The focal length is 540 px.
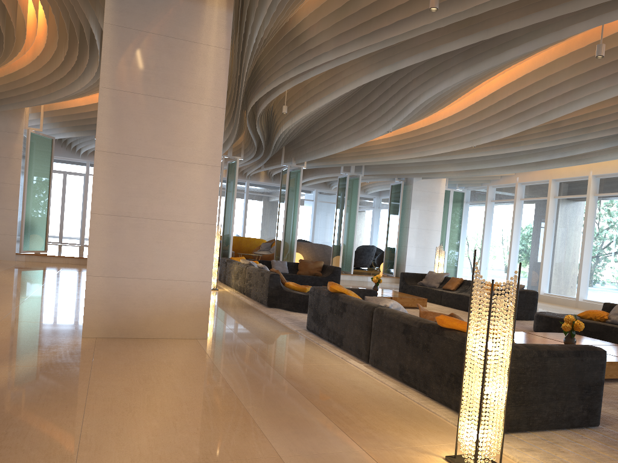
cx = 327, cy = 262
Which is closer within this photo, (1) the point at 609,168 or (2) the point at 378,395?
(2) the point at 378,395

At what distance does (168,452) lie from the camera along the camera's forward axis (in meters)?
2.80

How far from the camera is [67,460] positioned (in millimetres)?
2597

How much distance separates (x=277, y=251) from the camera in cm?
1700

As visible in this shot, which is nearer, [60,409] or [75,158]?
[60,409]

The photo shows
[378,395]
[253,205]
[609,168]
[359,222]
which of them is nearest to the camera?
[378,395]

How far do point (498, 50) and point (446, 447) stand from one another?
502 cm

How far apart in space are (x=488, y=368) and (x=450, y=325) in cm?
120

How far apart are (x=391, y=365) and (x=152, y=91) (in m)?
3.62

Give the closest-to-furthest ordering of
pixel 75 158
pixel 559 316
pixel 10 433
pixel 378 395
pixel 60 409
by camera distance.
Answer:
1. pixel 10 433
2. pixel 60 409
3. pixel 378 395
4. pixel 559 316
5. pixel 75 158

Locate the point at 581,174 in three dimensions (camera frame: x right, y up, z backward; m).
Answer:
(6.76, 2.34, -14.26)

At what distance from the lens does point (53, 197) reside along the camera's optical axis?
67.5 feet

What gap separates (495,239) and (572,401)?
14596mm

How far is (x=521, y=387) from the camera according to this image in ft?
11.5

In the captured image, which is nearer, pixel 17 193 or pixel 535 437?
pixel 535 437

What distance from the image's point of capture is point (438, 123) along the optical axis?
38.2ft

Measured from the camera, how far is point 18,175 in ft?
44.8

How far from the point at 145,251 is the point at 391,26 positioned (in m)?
3.63

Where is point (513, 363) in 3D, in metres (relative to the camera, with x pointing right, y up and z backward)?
(1.21, -0.65, -3.46)

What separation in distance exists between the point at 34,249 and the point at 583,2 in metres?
14.0

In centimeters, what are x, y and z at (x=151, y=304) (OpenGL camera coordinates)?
(-184, -44, -560)

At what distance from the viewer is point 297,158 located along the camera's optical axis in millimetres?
16297

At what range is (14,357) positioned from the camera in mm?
4393
